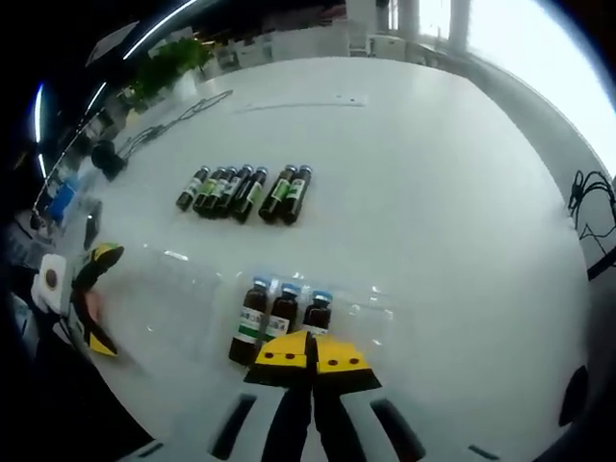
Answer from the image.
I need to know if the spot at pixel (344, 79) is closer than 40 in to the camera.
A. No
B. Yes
B.
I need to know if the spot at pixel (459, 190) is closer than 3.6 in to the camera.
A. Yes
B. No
B.
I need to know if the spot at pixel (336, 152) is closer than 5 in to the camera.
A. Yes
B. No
B.
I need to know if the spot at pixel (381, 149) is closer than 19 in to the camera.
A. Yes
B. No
A.
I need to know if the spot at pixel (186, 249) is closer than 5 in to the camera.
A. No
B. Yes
A.
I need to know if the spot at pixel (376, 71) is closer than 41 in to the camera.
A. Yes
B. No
A.
